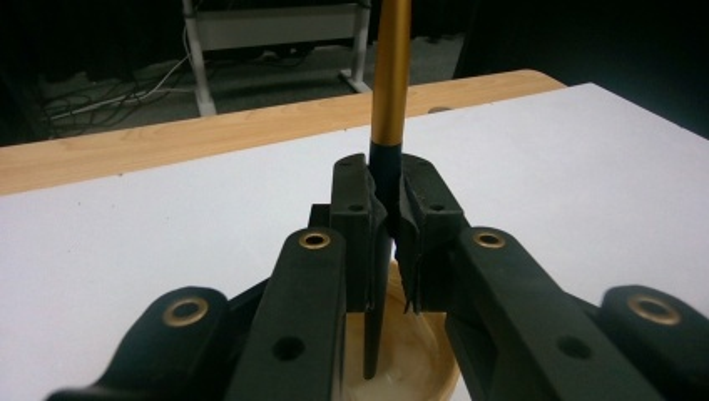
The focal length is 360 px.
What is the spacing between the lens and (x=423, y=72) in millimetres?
2006

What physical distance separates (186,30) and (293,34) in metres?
0.437

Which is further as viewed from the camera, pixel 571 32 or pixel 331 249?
pixel 571 32

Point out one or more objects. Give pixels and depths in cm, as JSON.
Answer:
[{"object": "pencil", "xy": [388, 76], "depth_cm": 9.5}]

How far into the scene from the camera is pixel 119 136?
353 mm

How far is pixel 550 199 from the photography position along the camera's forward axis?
0.314 meters

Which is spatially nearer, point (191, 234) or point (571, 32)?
point (191, 234)

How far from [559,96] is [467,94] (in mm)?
118

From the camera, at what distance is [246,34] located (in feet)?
4.896

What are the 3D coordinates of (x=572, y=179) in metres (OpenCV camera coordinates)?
(0.207, -0.019, 0.339)

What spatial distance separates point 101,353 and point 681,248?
40.5 centimetres

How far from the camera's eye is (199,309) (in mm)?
60

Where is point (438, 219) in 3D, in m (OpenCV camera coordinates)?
(0.019, 0.005, 0.081)

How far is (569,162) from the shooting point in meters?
0.359

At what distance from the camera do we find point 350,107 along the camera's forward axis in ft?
1.410

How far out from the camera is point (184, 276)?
0.731 feet

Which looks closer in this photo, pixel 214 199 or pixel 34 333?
pixel 34 333

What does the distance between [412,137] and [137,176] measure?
0.810 feet
